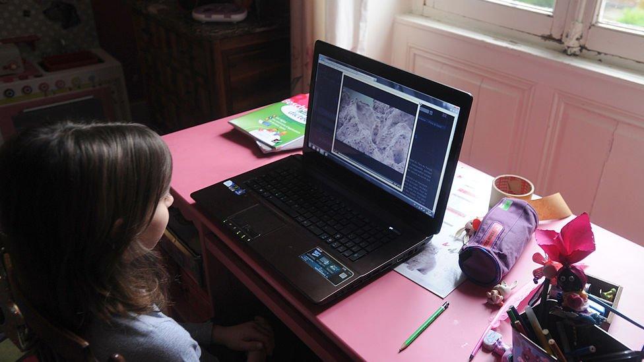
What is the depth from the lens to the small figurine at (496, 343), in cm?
75.0
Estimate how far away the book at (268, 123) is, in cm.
135.8
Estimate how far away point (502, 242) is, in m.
0.877
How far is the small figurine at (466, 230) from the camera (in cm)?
96.8
